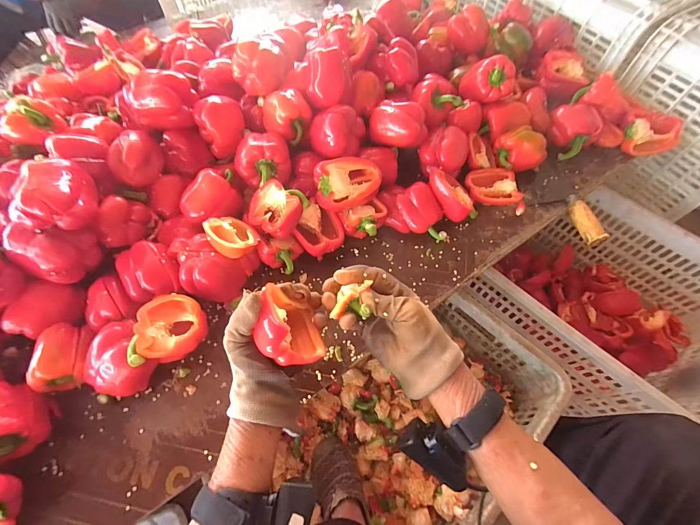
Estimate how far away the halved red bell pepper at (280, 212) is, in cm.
51.7
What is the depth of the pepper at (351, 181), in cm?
53.9
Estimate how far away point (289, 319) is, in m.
0.304
